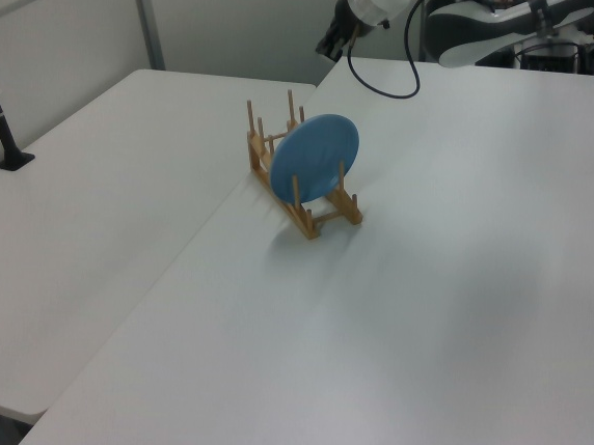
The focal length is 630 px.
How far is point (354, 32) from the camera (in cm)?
101.8
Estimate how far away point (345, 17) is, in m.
1.000
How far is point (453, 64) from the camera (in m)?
0.919
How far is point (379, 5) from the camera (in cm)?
92.9
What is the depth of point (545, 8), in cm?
83.8
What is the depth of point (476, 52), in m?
0.892
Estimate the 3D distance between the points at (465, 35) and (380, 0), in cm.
13.8
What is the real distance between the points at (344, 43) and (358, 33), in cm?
3.6
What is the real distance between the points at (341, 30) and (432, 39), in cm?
19.3
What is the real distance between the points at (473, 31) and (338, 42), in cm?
25.4
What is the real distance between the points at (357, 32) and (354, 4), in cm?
6.3
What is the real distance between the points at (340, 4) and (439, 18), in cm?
18.8
